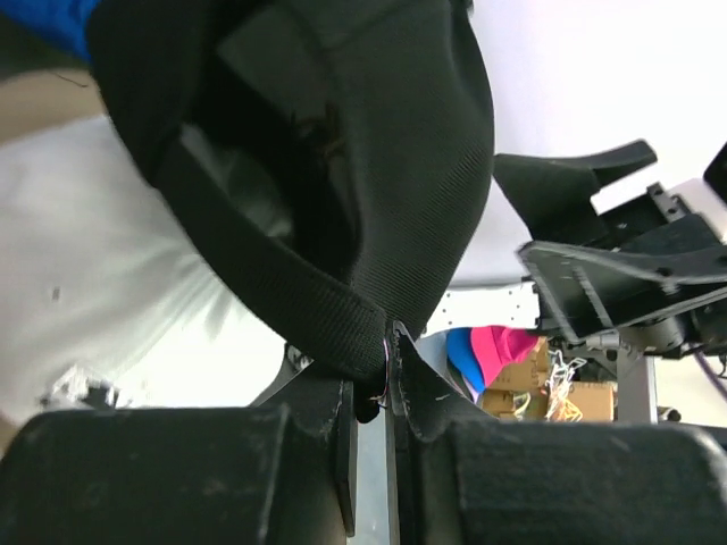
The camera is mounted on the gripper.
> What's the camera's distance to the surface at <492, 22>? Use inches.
~23.4 in
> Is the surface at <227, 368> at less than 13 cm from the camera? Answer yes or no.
no
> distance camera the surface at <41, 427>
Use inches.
~1.3 in
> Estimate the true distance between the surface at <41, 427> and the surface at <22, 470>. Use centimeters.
~0.3 cm
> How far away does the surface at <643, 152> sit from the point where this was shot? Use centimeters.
~31.9 cm
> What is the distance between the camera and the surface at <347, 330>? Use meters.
~0.106 m
